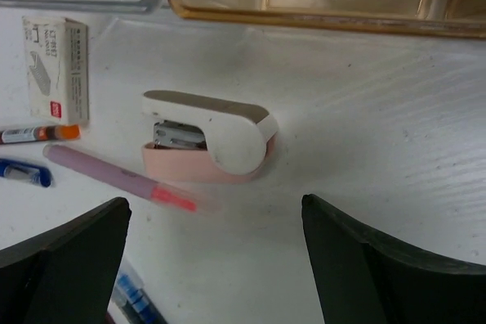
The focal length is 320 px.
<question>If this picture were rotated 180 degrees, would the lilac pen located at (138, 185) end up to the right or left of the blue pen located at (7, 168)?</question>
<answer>left</answer>
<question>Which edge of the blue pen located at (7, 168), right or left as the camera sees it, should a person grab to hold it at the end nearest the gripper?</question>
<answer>right</answer>
